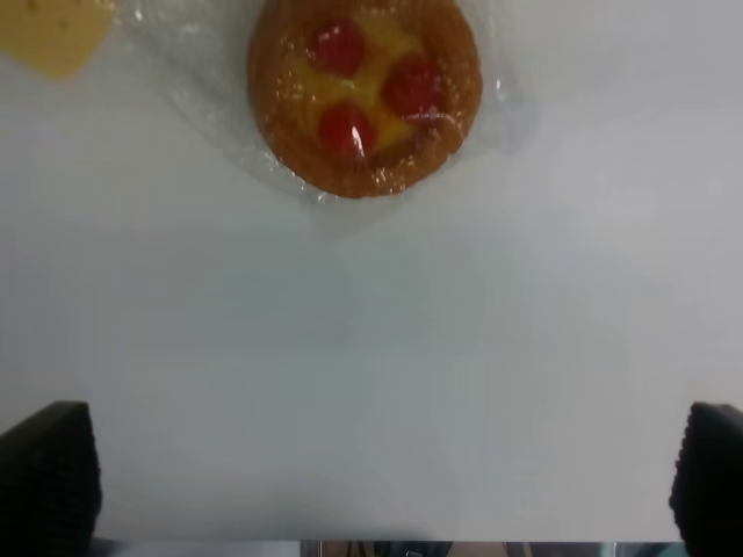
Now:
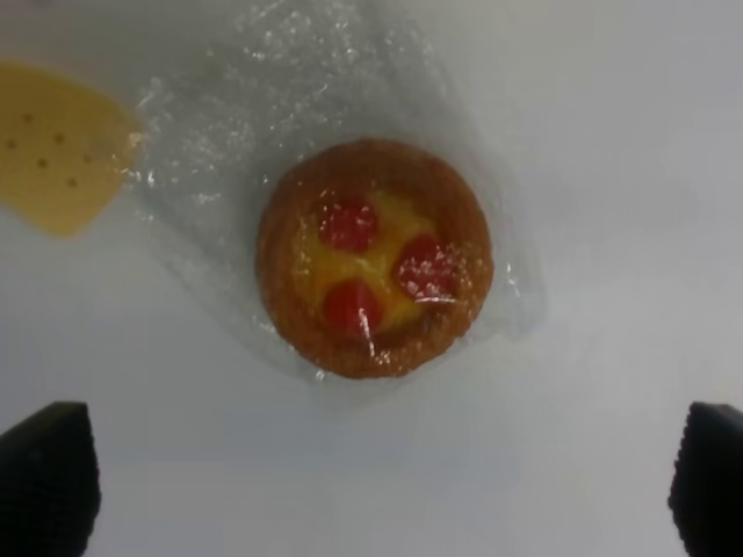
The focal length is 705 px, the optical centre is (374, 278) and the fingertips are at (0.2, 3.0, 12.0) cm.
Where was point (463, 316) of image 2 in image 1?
[455, 133]
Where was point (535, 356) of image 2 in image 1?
[524, 169]
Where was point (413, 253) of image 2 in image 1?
[402, 72]
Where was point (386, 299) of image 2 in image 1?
[378, 119]
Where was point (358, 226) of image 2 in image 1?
[345, 47]
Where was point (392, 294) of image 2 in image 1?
[384, 114]
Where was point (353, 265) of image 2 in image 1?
[343, 87]
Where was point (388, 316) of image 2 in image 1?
[381, 136]
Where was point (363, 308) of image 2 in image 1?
[356, 129]
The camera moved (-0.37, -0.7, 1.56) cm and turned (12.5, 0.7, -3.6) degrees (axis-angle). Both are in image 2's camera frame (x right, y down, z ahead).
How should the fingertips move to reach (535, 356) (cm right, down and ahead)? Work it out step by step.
Same point in image 1: (524, 169)
Lens distortion: small
Without the rotation = (524, 169) rotated by (-12.5, -0.7, 3.6) degrees = (515, 333)
Disparity in y = 333 − 356 = -23 px
Pixels from centre = 333 − 278 = 55 px
Depth = (focal length × move down − pixels from centre × move ahead) ÷ disparity = (705 × (-0.7) − 55 × 1.56) ÷ (-23) = (-493.5 − 85.8) ÷ (-23) = -579.3 ÷ (-23) = 25.2 cm
Right of the camera = (x − centre x) × depth ÷ focal length = (535 − 374) × 25.2 ÷ 705 = 5.8 cm
Down from the camera = (y − centre y) × depth ÷ focal length = (356 − 278) × 25.2 ÷ 705 = 2.8 cm
Offset = (right, down, depth) − fingertips = (5.8, 2.8, 25.2) − (0.2, 3.0, 12.0) = (5.6, -0.2, 13.2) cm
Would closing now pinch that exact spot? no
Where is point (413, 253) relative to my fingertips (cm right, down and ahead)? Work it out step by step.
Same point in image 1: (402, 72)
Lens distortion: small
Without the rotation = (402, 72) rotated by (-12.5, -0.7, 3.6) degrees = (400, 233)
Disparity in y = 233 − 253 = -20 px
Pixels from centre = 233 − 278 = -45 px
Depth = (focal length × move down − pixels from centre × move ahead) ÷ disparity = (705 × (-0.7) − (-45) × 1.56) ÷ (-20) = (-493.5 − (-70.2)) ÷ (-20) = -423.3 ÷ (-20) = 21.2 cm
Right of the camera = (x − centre x) × depth ÷ focal length = (413 − 374) × 21.2 ÷ 705 = 1.2 cm
Down from the camera = (y − centre y) × depth ÷ focal length = (253 − 278) × 21.2 ÷ 705 = -0.8 cm
Offset = (right, down, depth) − fingertips = (1.2, -0.8, 21.2) − (0.2, 3.0, 12.0) = (1.0, -3.8, 9.2) cm
Would closing now pinch that exact spot? no
